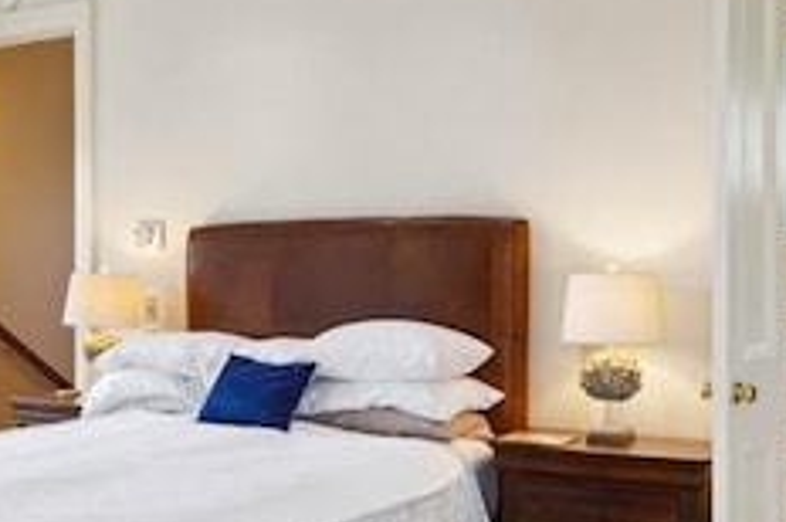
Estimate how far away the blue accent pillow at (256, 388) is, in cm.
355.3
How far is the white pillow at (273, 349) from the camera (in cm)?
380.1
